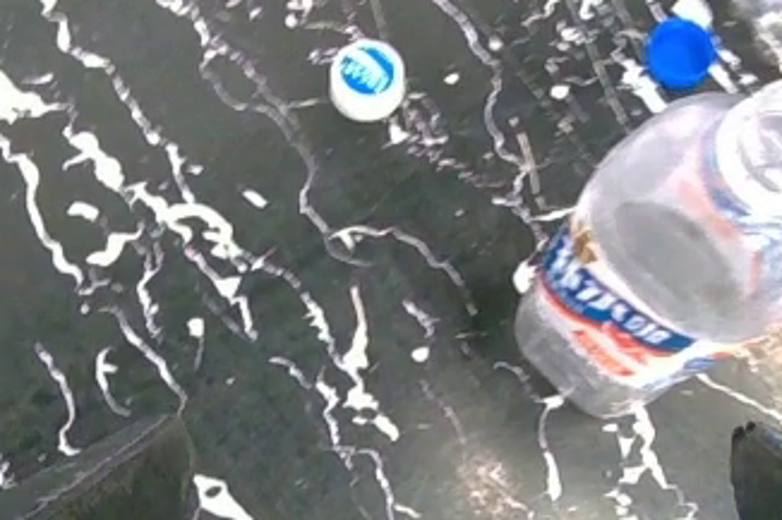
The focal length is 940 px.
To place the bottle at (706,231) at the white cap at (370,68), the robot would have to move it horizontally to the left in the image.
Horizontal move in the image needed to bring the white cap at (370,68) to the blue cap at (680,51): right.
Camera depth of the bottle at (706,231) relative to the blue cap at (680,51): closer.
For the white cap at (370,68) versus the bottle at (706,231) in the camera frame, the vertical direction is up.
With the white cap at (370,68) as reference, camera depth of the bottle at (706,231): closer.
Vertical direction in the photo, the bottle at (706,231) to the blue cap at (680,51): up.
